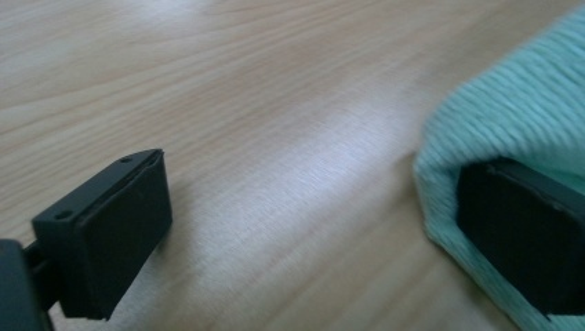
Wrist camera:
How far off is the surface at (428, 33) from whoever took this picture?
Answer: About 13.4 centimeters.
Give an estimate of the distance between the surface at (151, 221) and the surface at (153, 28).
Answer: About 9.4 centimeters.
distance the surface at (131, 88) and the surface at (58, 68)
Answer: About 3.2 centimeters.
Is it more than 9 centimeters from the camera to the surface at (131, 88)?
Answer: Yes.
